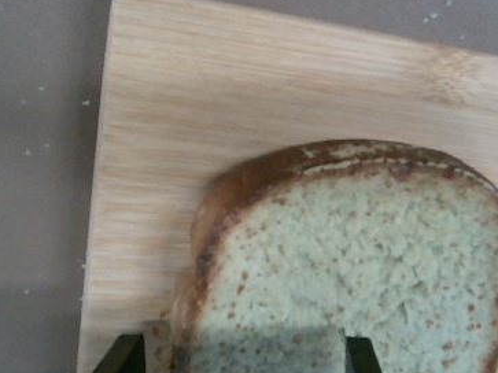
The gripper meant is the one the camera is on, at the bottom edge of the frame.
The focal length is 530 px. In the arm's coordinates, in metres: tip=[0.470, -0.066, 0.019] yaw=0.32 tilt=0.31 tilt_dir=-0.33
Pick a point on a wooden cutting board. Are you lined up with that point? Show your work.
Wooden cutting board: at (254, 71)
Where the gripper would land: (248, 362)
Gap right in the picture ≈ 0.007 m
Gap up in the picture ≈ 0.087 m
Picture right, in the arm's axes = (cos(yaw), sin(yaw)) = (cos(0.32), sin(0.32)) = (0.949, 0.315)
Picture up, in the arm's axes = (-sin(yaw), cos(yaw)) = (-0.315, 0.949)
Move = gap right × picture right + gap up × picture up = 0.007 × (0.949, 0.315) + 0.087 × (-0.315, 0.949) = (-0.021, 0.085) m
Goal = tip + move = (0.470, -0.066) + (-0.021, 0.085) = (0.449, 0.019) m
Distance to move = √((-0.021)² + 0.085²) = 0.088 m
Lined up (within 0.02 m)? 0.088 ≥ 0.02, so no
